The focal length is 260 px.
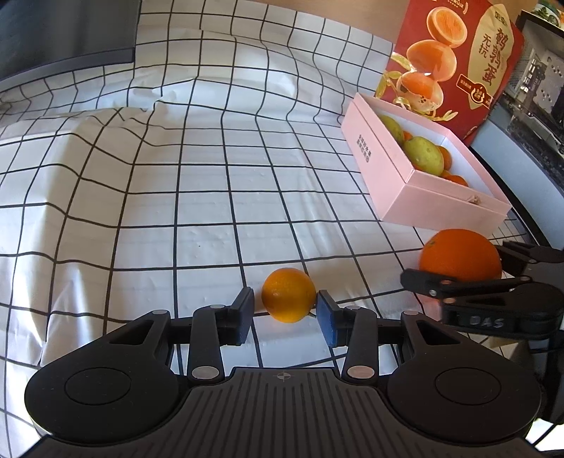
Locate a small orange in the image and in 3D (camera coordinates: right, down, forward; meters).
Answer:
(288,295), at (0.003, 0.034, 0.143)

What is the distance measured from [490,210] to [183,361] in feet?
1.150

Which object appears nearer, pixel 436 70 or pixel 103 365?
pixel 103 365

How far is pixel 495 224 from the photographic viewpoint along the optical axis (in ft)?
0.894

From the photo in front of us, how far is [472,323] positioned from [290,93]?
344mm

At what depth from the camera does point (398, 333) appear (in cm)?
8.9

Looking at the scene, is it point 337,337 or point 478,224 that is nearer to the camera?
point 337,337

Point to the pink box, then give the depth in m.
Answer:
(416, 190), 0.226 m

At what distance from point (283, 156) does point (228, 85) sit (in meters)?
0.128

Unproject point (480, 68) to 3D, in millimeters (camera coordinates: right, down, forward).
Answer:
(346, -287, 293)

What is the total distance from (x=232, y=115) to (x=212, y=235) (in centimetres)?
19.6

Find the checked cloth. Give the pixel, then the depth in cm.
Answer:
(176, 183), 22.6 cm

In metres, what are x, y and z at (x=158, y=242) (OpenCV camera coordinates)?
(-0.093, 0.007, 0.183)

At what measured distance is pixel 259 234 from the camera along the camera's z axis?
21.0cm

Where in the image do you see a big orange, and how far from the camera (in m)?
[460,254], 0.172 m

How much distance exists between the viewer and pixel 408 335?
7.7 cm

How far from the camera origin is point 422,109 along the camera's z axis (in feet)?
1.207

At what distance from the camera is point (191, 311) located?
0.515ft

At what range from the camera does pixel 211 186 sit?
0.234 meters

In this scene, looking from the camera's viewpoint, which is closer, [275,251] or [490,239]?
[275,251]

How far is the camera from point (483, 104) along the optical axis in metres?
0.343
